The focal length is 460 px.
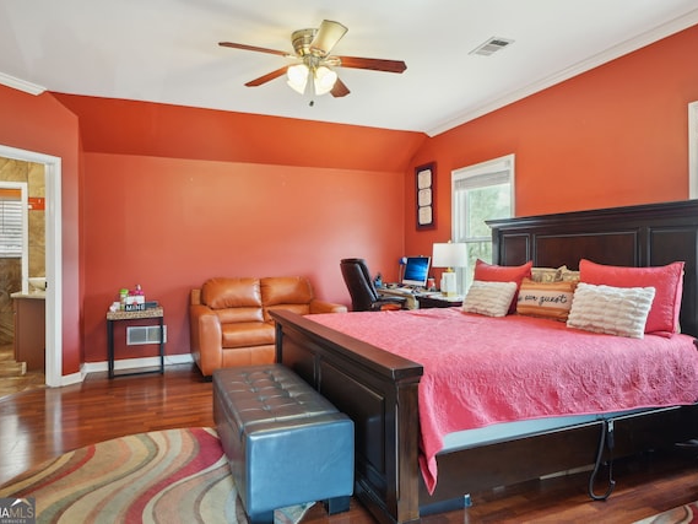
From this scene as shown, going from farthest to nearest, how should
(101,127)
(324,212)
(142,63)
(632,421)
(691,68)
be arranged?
(324,212)
(101,127)
(142,63)
(691,68)
(632,421)

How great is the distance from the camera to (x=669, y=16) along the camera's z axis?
286cm

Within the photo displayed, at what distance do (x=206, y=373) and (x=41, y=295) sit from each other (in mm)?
1914

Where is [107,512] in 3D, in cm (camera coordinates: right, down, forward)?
(-113, 117, 216)

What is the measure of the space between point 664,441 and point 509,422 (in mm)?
1138

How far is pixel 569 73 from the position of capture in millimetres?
3674

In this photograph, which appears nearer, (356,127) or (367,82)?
(367,82)

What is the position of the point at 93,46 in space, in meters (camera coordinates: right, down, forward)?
(-1.74, -1.47, 3.15)

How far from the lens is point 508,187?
4428mm

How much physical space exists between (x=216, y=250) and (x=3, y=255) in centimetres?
317

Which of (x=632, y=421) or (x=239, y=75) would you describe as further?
(x=239, y=75)

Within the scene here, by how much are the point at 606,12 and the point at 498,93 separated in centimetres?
145

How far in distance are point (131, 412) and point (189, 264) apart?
6.62 ft

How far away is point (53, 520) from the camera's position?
2.08m

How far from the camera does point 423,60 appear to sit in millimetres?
3490

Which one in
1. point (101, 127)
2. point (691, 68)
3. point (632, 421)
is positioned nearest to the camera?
point (632, 421)

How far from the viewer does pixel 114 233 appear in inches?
194

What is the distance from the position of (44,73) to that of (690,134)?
462cm

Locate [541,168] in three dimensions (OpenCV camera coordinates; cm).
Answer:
(167, -81, 401)

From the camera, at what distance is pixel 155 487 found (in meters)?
2.41

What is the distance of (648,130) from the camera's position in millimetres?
3150

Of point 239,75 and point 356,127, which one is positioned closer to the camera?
point 239,75

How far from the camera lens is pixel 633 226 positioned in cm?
310
